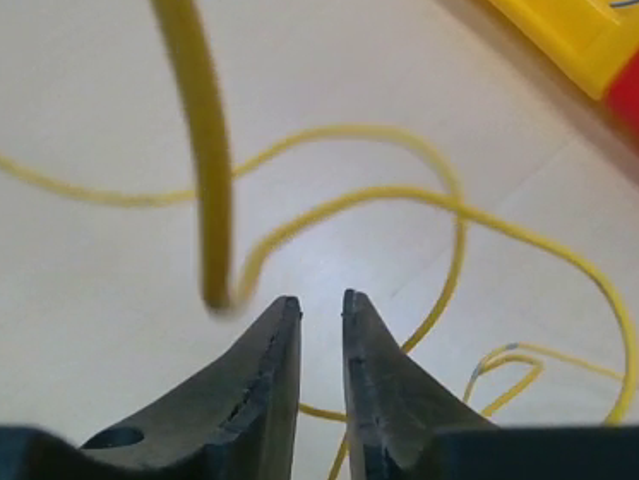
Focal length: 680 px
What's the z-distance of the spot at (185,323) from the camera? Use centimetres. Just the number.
27.5
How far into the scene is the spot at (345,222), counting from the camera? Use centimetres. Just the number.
28.0
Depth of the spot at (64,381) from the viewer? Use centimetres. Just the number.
27.5
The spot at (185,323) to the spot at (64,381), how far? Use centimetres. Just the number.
5.4
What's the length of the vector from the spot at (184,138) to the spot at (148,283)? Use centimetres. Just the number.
7.2
